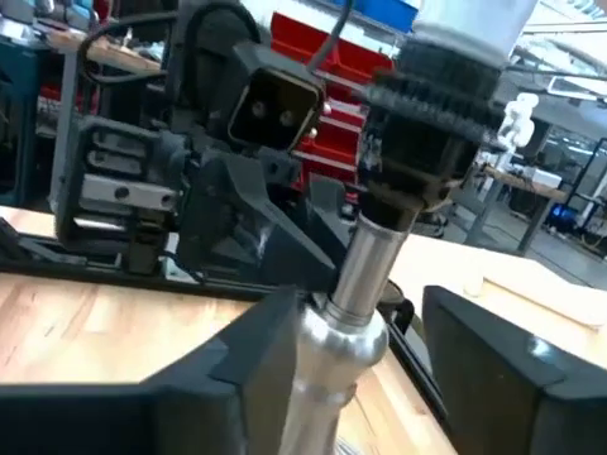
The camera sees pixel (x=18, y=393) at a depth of 3.5 cm.
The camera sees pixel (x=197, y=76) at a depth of 27.8 cm.
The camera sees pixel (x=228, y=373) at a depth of 6.1 cm.
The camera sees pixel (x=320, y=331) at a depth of 14.0 cm.
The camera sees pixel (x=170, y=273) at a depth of 56.9 cm.
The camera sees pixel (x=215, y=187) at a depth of 19.8 cm.
